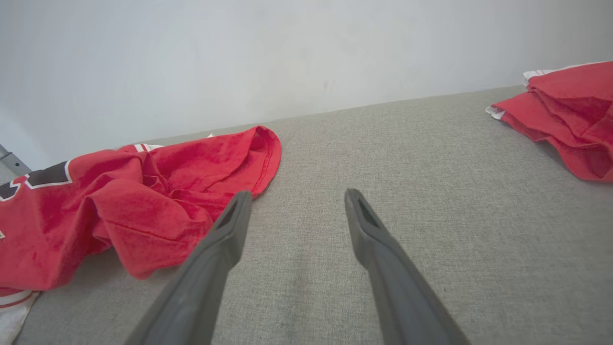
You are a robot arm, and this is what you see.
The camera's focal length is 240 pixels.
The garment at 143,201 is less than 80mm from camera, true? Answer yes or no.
No

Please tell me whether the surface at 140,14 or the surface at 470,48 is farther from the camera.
The surface at 140,14

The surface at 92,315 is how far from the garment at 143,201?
109mm

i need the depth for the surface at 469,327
122mm

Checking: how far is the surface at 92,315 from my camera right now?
185mm

